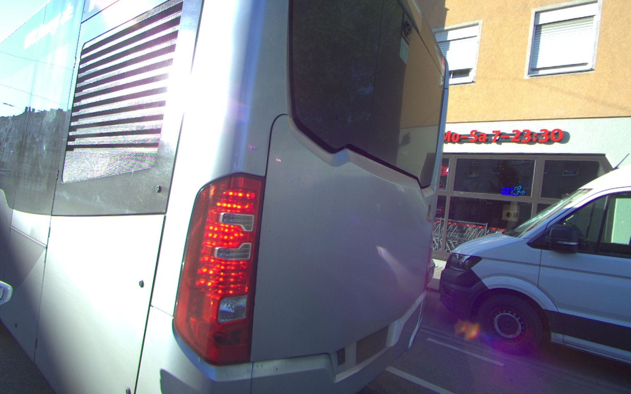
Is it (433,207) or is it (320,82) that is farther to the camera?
(433,207)

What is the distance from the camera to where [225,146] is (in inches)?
46.4

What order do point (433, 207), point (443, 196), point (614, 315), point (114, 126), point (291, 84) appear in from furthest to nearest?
1. point (614, 315)
2. point (443, 196)
3. point (433, 207)
4. point (114, 126)
5. point (291, 84)

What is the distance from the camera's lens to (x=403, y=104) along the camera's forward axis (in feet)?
6.49

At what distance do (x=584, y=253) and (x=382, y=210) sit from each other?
3.24 m

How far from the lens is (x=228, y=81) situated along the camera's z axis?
4.49 ft

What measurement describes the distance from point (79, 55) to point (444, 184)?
2850mm

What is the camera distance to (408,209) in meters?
2.21

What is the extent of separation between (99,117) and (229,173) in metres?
1.19

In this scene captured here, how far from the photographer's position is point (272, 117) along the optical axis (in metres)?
1.13

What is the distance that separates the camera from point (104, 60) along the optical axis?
1.89m

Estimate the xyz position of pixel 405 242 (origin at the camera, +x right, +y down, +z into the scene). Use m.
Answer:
(0.61, 0.24, 2.22)

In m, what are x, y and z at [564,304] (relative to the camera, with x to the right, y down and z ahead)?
(2.85, 1.10, 3.73)

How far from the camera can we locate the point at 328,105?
140 cm

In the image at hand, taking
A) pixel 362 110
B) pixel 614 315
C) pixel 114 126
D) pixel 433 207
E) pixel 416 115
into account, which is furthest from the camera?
pixel 614 315

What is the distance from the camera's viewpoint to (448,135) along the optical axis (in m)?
2.93

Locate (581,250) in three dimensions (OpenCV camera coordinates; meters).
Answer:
(2.97, 0.48, 3.63)

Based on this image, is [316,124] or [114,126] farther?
[114,126]

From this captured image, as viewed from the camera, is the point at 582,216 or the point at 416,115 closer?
the point at 416,115

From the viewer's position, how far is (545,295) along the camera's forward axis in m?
3.84

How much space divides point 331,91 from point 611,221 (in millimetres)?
3813

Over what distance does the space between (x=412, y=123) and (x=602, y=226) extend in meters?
2.92

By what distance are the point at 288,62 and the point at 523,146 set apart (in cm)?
883
